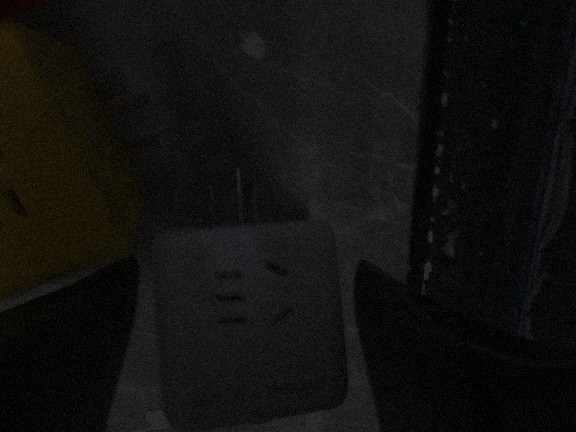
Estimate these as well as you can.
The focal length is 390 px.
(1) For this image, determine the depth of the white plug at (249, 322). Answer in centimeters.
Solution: It's about 11.5 cm away.
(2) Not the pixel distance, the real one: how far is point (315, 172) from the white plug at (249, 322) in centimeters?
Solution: Somewhere around 7.8 cm.
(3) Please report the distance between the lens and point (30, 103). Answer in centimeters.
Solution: Roughly 8.1 cm from the viewpoint.
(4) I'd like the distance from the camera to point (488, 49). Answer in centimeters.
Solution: Depth: 17.2 cm.
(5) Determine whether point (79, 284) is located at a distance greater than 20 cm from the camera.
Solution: No.
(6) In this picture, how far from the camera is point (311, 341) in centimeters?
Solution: Looks like 12.0 cm.
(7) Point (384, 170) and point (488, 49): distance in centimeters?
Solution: My estimate is 6.7 cm.
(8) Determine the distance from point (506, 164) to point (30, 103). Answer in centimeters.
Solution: roughly 19.6 cm
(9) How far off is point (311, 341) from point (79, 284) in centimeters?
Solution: About 6.9 cm apart.
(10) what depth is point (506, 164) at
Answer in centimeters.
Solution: I'd say 19.3 cm.
